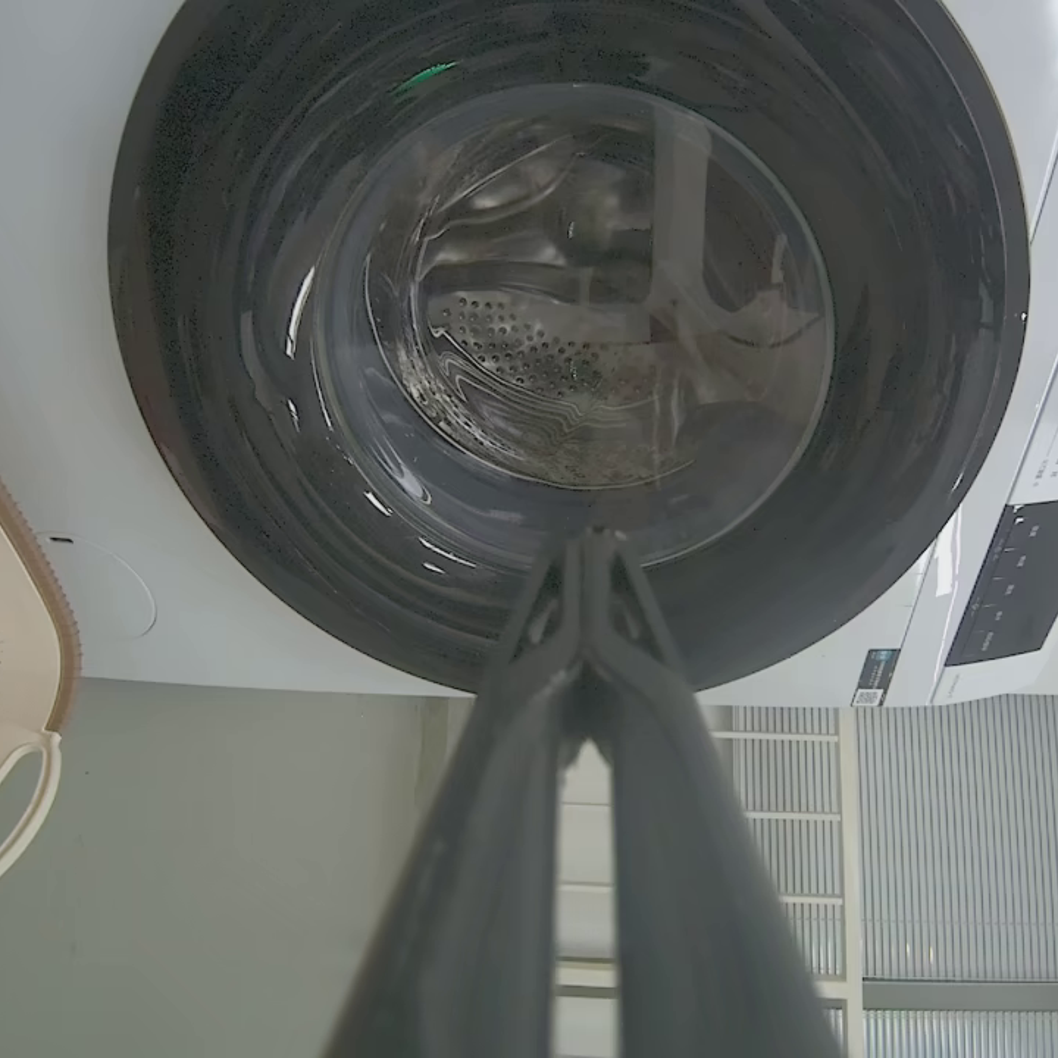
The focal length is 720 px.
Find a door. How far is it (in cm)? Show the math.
Position in the image: (219, 294)
Endpoints: (121, 346), (1019, 346)
Size in pixels = 1019 - 121 = 898 px
Physical size: about 49.2 cm
Distance = focal length * physical size / size in pixels = 720 * 49.2 / 898 = 39.4 cm
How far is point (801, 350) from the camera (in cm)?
43.2
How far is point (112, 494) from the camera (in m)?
0.51
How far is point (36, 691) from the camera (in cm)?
46.8
